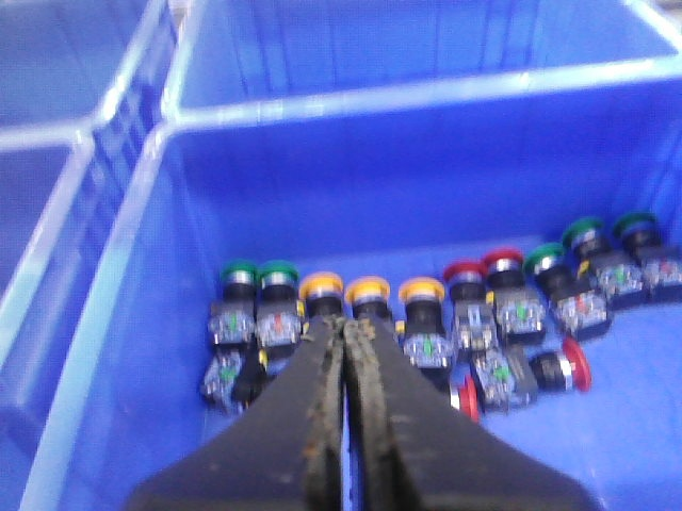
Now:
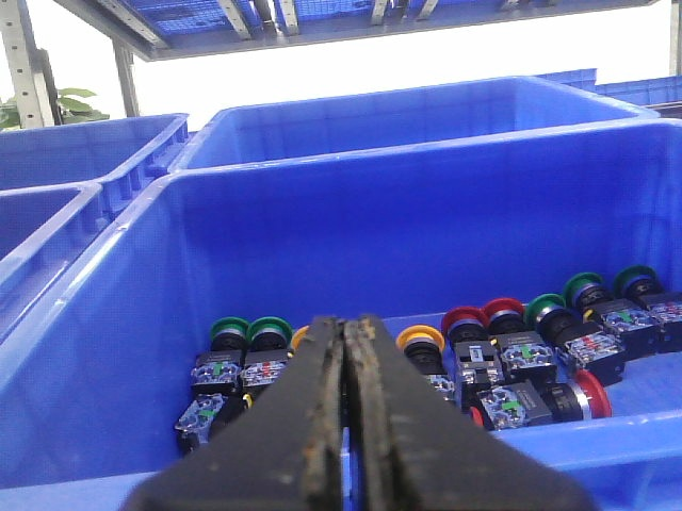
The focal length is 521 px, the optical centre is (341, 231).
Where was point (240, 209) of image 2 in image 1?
[242, 161]
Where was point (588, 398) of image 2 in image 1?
[572, 369]
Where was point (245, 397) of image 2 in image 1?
[261, 358]
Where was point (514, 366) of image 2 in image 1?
[508, 329]
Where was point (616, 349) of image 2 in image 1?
[605, 313]
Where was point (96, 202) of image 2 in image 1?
[91, 160]
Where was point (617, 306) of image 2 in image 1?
[613, 259]
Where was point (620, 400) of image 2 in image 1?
[601, 358]
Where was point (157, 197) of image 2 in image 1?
[157, 171]
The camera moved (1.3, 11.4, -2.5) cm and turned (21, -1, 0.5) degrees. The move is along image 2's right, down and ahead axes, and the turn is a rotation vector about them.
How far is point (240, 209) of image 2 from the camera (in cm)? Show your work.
Same point in image 1: (242, 161)
Lens distortion: small
With the camera's turn undone = (242, 161) rotated by (-21, 1, -0.5) degrees = (250, 355)
Disparity in y = 355 - 209 = 146 px
Pixels from centre = 355 - 231 = 124 px
Depth = (focal length * move down - pixels from centre * move ahead) / disparity = (521 * 11.4 - 124 * (-2.5)) / 146 = (5939.4 - (-310)) / 146 = 6249.4 / 146 = 42.8 cm
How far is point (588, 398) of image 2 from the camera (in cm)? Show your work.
Same point in image 1: (572, 369)
Lens distortion: small
With the camera's turn undone = (572, 369) rotated by (-21, 1, -0.5) degrees = (631, 607)
Disparity in y = 607 - 398 = 209 px
Pixels from centre = 607 - 231 = 376 px
Depth = (focal length * move down - pixels from centre * move ahead) / disparity = (521 * 11.4 - 376 * (-2.5)) / 209 = (5939.4 - (-940)) / 209 = 6879.4 / 209 = 32.9 cm
